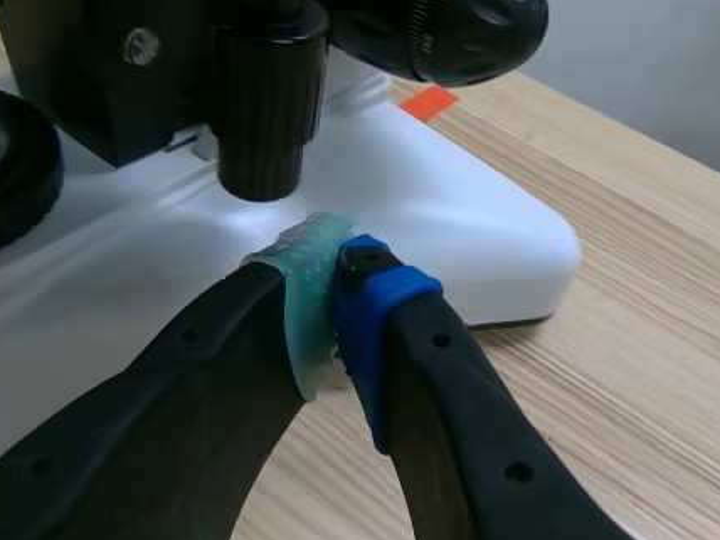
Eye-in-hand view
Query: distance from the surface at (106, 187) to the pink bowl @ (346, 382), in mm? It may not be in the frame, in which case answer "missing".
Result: missing
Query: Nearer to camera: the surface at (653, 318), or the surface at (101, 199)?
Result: The surface at (101, 199)
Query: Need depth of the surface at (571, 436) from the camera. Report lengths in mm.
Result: 234 millimetres
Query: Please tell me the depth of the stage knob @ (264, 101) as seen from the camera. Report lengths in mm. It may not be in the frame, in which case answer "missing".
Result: 150 millimetres
